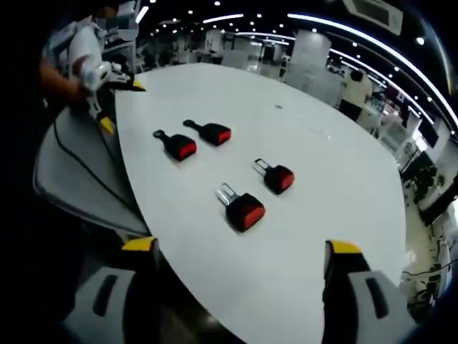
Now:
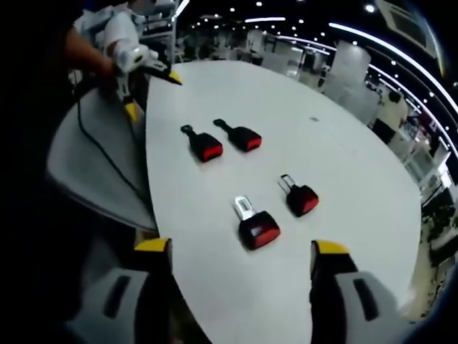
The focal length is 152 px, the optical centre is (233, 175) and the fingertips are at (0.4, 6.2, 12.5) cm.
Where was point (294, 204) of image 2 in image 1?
[272, 183]
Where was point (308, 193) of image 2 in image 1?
[283, 172]
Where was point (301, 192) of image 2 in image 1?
[276, 172]
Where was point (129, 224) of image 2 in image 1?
[117, 228]
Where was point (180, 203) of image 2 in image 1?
[165, 201]
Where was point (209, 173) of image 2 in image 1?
[187, 169]
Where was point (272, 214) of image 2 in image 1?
[254, 195]
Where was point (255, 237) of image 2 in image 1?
[243, 219]
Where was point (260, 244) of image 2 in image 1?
[249, 225]
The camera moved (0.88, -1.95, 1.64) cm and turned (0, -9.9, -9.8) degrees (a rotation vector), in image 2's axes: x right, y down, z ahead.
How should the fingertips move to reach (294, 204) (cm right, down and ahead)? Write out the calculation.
Same point in image 1: (272, 183)
Lens distortion: too large to triangulate
Estimated depth ~ 24.9 cm
Right of the camera ~ 10.7 cm
Down from the camera ~ 5.2 cm
From the fingertips = (right, down, depth) - fingertips = (10.7, 5.2, 24.9) - (0.4, 6.2, 12.5) = (10.3, -1.0, 12.4) cm
Would closing now pinch that exact spot? no
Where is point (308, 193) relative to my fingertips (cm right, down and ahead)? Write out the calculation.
Same point in image 1: (283, 172)
Lens distortion: too large to triangulate
Estimated depth ~ 24.4 cm
Right of the camera ~ 13.3 cm
Down from the camera ~ 3.3 cm
From the fingertips = (right, down, depth) - fingertips = (13.3, 3.3, 24.4) - (0.4, 6.2, 12.5) = (12.9, -2.9, 11.9) cm
Would closing now pinch that exact spot? no
